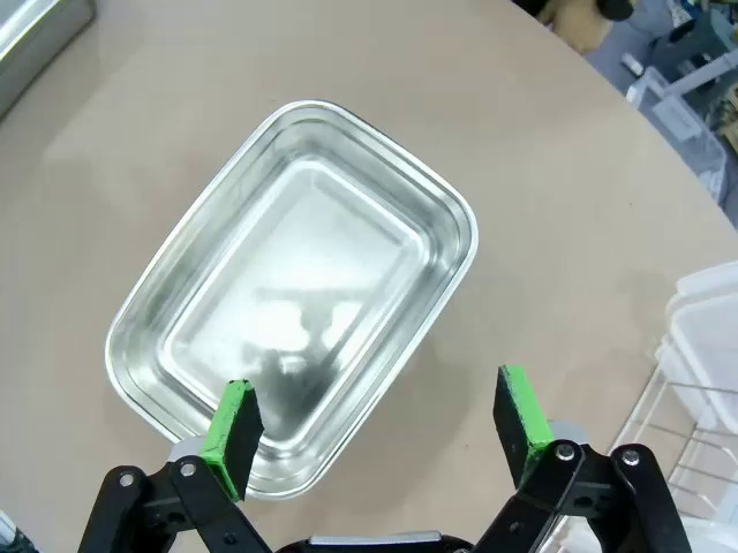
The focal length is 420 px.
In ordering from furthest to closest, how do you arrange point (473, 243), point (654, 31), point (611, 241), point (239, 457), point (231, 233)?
point (654, 31)
point (611, 241)
point (231, 233)
point (473, 243)
point (239, 457)

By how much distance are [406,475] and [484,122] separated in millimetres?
244

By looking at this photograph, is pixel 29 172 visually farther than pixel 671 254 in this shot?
No

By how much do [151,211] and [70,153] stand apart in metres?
0.09

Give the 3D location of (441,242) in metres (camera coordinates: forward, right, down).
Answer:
(0.252, 0.044, -0.027)

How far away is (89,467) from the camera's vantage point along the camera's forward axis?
0.720 ft

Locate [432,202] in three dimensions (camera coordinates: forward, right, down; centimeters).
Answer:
(22.8, 3.5, -4.7)

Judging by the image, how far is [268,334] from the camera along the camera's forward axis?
0.24 m

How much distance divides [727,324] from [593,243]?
11.8 cm

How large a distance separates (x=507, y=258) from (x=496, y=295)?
26 mm

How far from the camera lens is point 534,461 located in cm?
9.6

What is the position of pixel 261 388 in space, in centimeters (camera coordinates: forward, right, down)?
(24.0, -6.4, 6.1)

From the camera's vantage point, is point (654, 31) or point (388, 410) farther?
point (654, 31)

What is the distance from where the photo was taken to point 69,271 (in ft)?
0.75

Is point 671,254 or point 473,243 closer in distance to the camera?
point 473,243

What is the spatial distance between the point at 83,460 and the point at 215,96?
26.2cm

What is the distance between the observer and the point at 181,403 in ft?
0.75

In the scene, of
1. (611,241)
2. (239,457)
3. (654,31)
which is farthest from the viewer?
(654,31)

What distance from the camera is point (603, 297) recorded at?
27.8cm

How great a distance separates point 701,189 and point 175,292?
1.484 ft

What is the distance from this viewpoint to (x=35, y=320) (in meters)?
0.22

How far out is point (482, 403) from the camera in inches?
10.19

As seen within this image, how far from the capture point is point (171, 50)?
249mm
